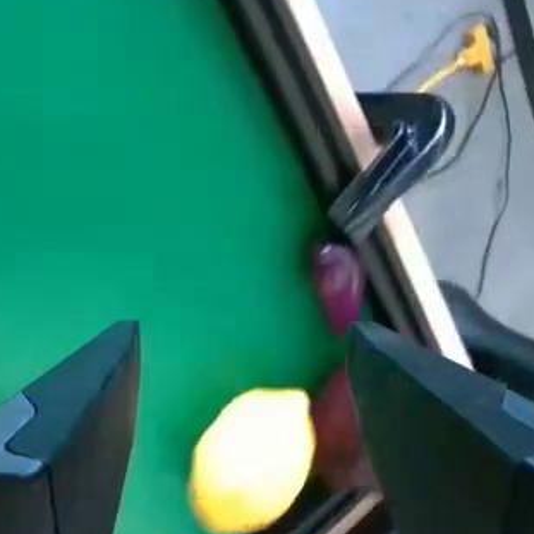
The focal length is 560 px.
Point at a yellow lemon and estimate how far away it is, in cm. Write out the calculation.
Position in the image: (254, 447)
Endpoints: (251, 390), (251, 531)
Apparent size = 531 − 390 = 141 px
Real size ≈ 6.6 cm
Depth = focal length × real size ÷ apparent size = 560 × 6.6 ÷ 141 = 26.2 cm
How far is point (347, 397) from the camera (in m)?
0.272
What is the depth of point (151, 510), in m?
0.282
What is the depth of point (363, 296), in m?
0.291
